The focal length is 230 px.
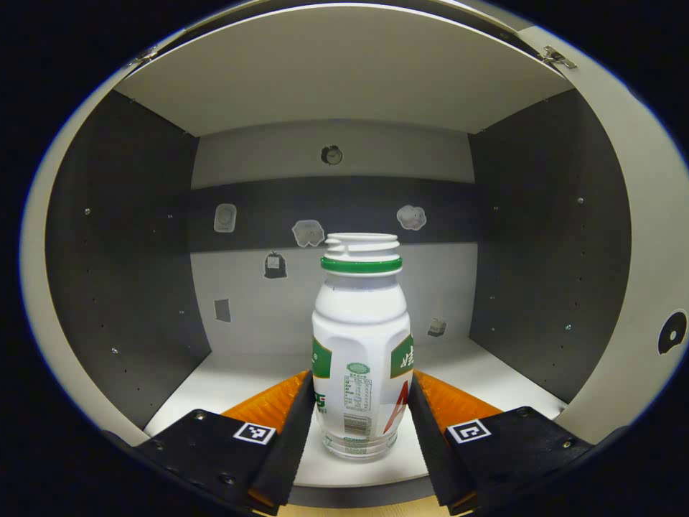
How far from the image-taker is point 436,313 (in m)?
0.371

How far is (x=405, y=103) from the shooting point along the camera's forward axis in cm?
25.8

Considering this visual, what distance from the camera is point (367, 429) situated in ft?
0.326

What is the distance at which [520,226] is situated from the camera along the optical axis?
0.248 m

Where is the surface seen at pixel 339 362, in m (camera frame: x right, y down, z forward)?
(-0.003, 0.054, 0.095)

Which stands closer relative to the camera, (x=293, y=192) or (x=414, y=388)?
(x=414, y=388)

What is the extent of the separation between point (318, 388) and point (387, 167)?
0.341 m

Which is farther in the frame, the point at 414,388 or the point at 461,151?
the point at 461,151

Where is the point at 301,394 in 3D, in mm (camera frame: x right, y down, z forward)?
(-25, 84, 104)

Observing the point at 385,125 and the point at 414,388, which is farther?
the point at 385,125

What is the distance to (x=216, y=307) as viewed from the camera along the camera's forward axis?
12.98 inches

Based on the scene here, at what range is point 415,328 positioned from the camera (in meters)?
0.371

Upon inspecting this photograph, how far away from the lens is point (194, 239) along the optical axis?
1.025 ft

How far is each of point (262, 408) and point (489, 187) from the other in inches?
16.57

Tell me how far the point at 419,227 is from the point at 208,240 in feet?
1.100

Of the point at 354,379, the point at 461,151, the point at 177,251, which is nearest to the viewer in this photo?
the point at 354,379

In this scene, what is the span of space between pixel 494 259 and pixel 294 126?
1.346 ft

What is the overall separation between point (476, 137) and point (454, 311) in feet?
1.219

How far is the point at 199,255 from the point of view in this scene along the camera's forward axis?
31.6 centimetres

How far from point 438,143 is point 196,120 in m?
0.413

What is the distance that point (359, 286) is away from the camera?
9.6 cm

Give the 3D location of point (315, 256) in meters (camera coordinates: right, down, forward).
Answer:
(-0.043, -0.003, 0.338)

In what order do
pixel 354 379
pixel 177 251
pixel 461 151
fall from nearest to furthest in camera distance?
pixel 354 379, pixel 177 251, pixel 461 151
